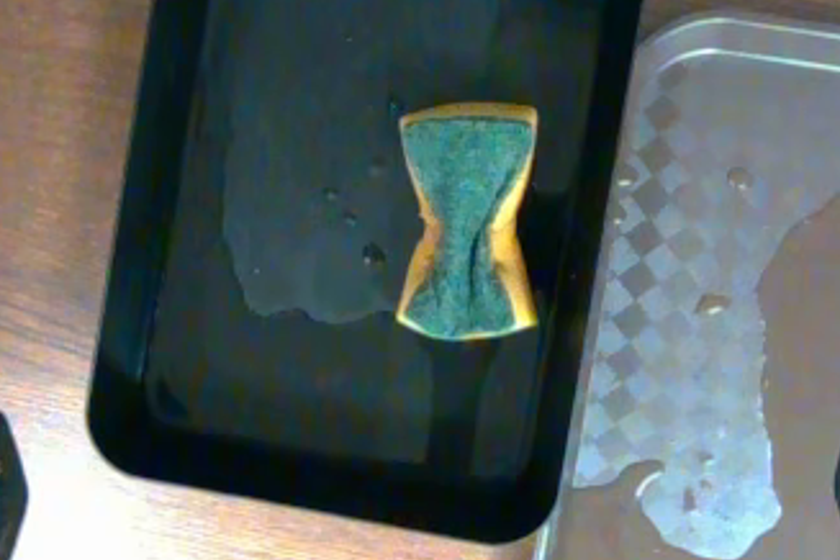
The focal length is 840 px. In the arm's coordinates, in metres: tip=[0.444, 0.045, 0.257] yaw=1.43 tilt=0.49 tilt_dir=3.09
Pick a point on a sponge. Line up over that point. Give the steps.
Sponge: pixel (466, 219)
Where the gripper would land: (463, 262)
Gap right in the image ≈ 0.001 m
Gap up in the image ≈ 0.017 m
Image right, in the arm's axes = (cos(yaw), sin(yaw)) = (cos(1.43), sin(1.43)) = (0.140, 0.990)
Image up, in the arm's axes = (-sin(yaw), cos(yaw)) = (-0.990, 0.140)
Move = gap right · image right + gap up · image up = 0.001 · (0.140, 0.990) + 0.017 · (-0.990, 0.140) = (-0.017, 0.003) m
Target = tip + move = (0.444, 0.045) + (-0.017, 0.003) = (0.427, 0.048) m
Distance to move = √((-0.017)² + 0.003²) = 0.017 m
Lined up to begin with (within 0.02 m)? 0.017 < 0.02, so yes
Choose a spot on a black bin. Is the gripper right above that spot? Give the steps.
Black bin: pixel (165, 211)
Where the gripper would land: (463, 262)
Gap right in the image ≈ -0.128 m
Gap up in the image ≈ 0.018 m
Image right, in the arm's axes = (cos(yaw), sin(yaw)) = (cos(1.43), sin(1.43)) = (0.140, 0.990)
Image up, in the arm's axes = (-sin(yaw), cos(yaw)) = (-0.990, 0.140)
Move = gap right · image right + gap up · image up = -0.128 · (0.140, 0.990) + 0.018 · (-0.990, 0.140) = (-0.036, -0.124) m
Target = tip + move = (0.444, 0.045) + (-0.036, -0.124) = (0.408, -0.079) m
Distance to move = √((-0.036)² + (-0.124)²) = 0.129 m
Lined up (within 0.02 m)? 0.129 ≥ 0.02, so no
